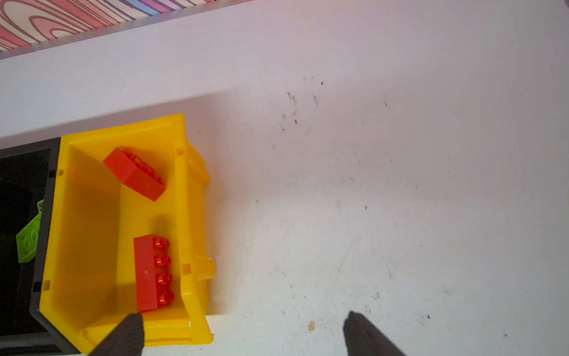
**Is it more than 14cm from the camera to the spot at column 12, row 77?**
yes

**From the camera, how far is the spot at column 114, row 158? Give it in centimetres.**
20.9cm from the camera.

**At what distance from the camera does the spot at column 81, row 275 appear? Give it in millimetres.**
Looks like 192mm.

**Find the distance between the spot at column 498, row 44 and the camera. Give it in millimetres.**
Roughly 322mm from the viewpoint.

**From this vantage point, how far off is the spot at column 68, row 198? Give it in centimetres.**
Somewhere near 18.9cm.

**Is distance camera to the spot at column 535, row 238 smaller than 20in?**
yes

